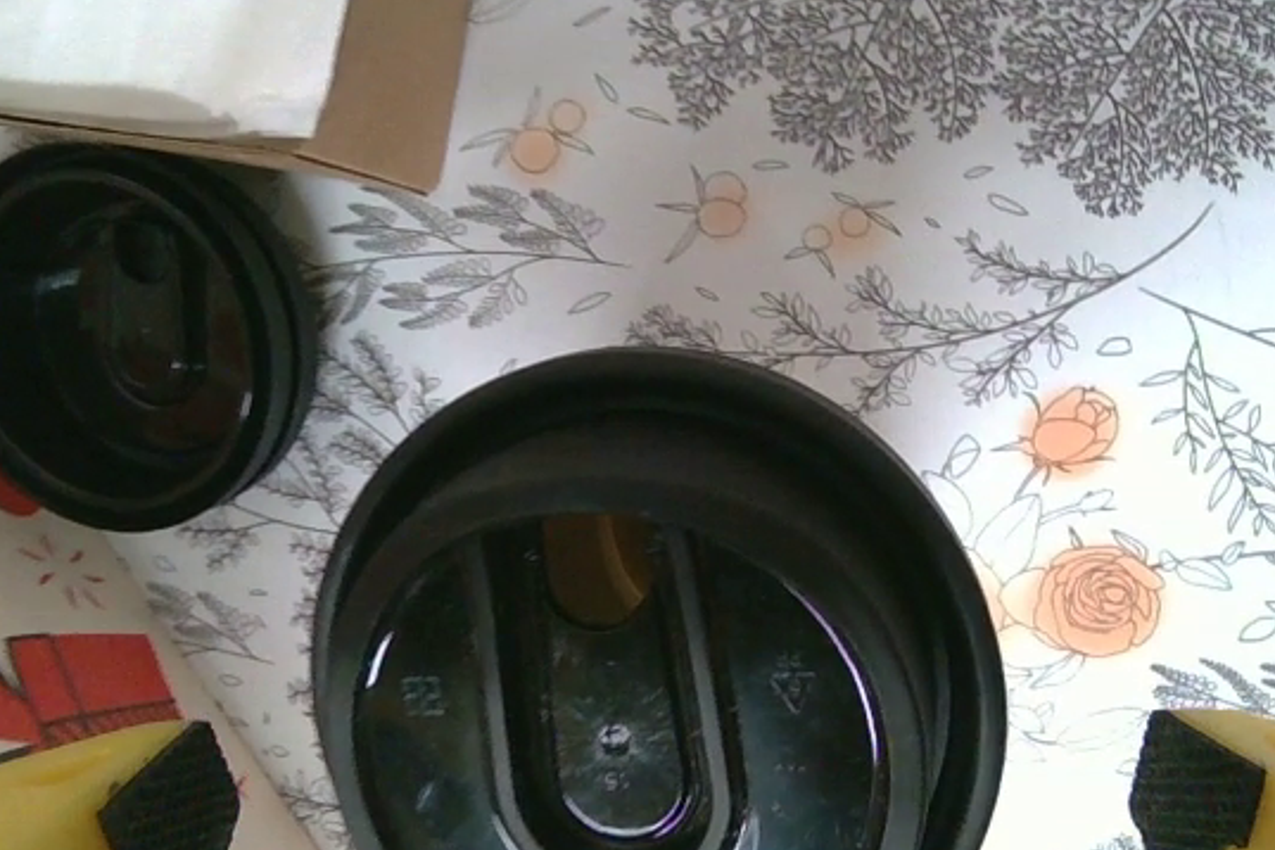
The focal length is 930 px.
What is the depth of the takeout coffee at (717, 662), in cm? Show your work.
Real size ~ 8.9 cm
Edges: (312, 662), (1000, 662)
Size in the image = 1000 - 312 = 688 px
Depth = focal length * real size / size in the image = 930 * 8.9 / 688 = 12.0 cm
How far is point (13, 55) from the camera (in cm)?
19.2
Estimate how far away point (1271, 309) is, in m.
0.196
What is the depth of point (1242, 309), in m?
0.197
